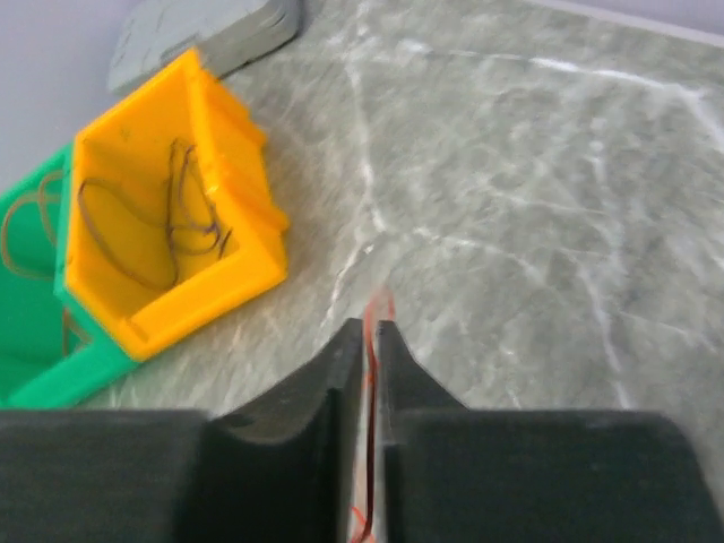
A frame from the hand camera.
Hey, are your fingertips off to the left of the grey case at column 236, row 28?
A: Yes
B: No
B
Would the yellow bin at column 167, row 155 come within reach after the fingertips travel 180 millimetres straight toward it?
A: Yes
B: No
B
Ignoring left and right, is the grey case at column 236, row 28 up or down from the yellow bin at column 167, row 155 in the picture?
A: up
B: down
A
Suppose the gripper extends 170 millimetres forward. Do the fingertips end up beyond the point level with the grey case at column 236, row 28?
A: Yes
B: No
B
